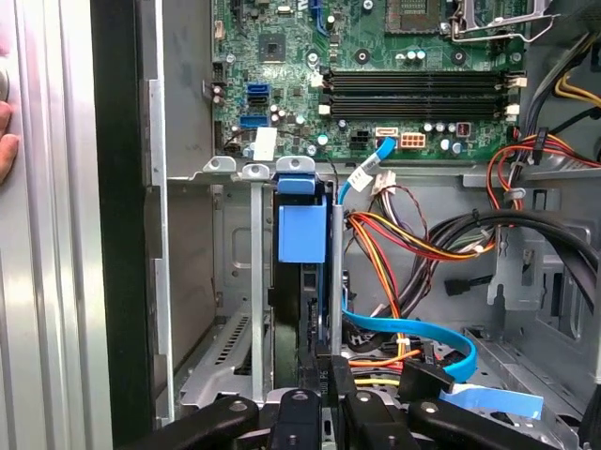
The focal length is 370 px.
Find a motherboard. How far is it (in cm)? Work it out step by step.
Location: (341, 74)
Edges: (213, 80), (524, 80)
Size in pixels = 524 − 213 = 311 px
True size ≈ 23.4 cm
Depth = focal length × true size ÷ size in pixels = 370 × 23.4 ÷ 311 = 27.8 cm
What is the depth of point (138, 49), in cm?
15.0
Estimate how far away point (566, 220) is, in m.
0.233
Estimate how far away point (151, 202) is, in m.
0.160
